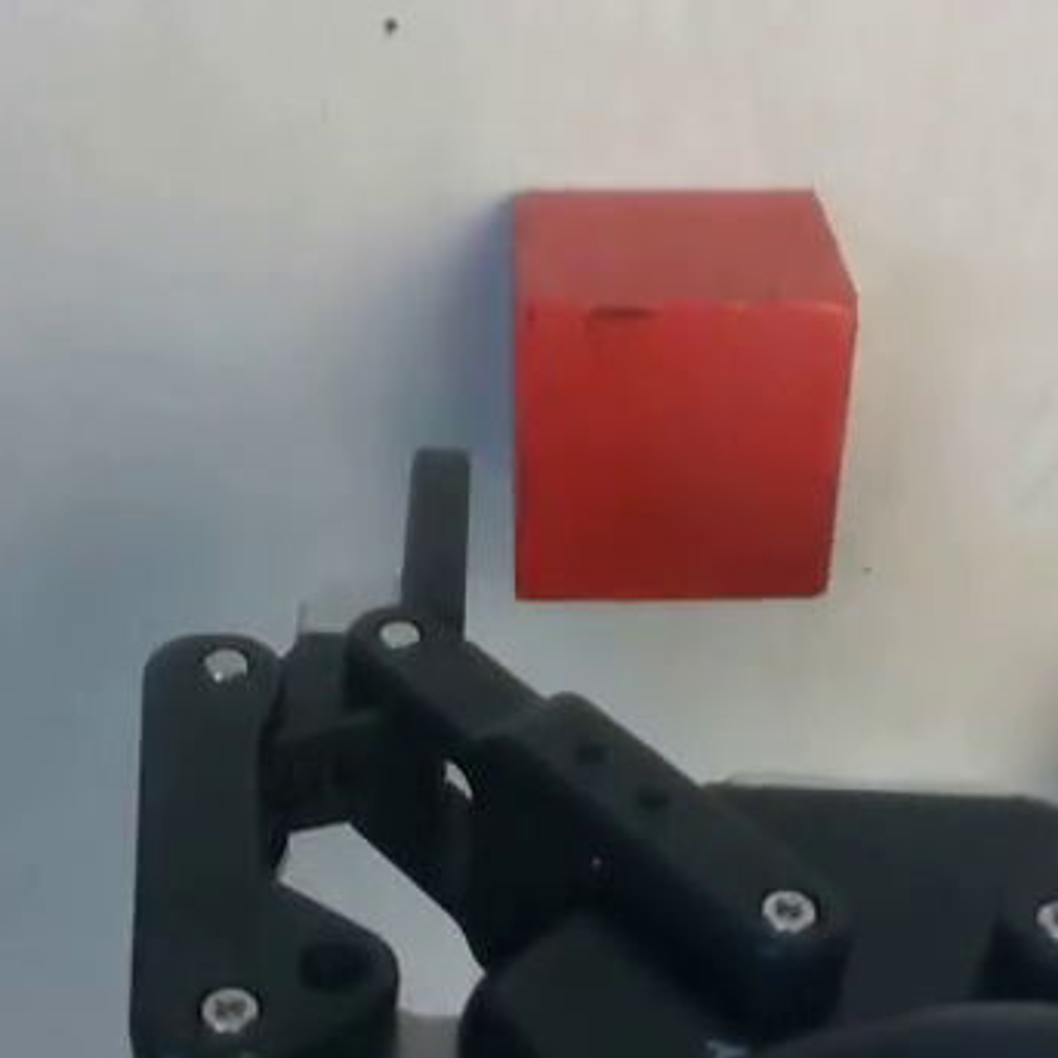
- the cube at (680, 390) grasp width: 5 centimeters
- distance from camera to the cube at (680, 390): 28 centimeters
